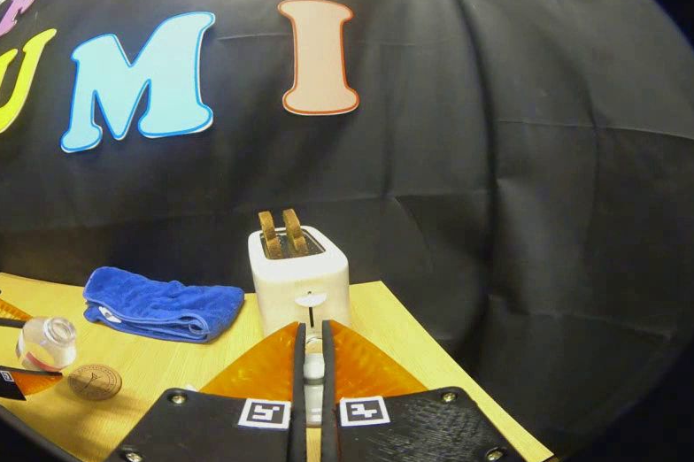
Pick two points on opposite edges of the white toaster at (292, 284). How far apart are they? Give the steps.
True size ≈ 12.1 cm
Edge pixels: (255, 289), (348, 278)
Size in pixels = √((348 - 255)² + (289 - 278)²) = 94 px
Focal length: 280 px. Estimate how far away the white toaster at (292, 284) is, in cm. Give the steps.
Distance from the camera = focal length × true size / size in pixels = 280 × 12.1 / 94 = 36.0 cm
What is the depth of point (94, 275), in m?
0.469
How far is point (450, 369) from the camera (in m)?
0.288
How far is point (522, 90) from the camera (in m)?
0.385
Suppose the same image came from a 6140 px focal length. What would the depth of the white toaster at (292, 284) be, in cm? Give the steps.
Distance from the camera = focal length × true size / size in pixels = 6140 × 12.1 / 94 = 790.4 cm
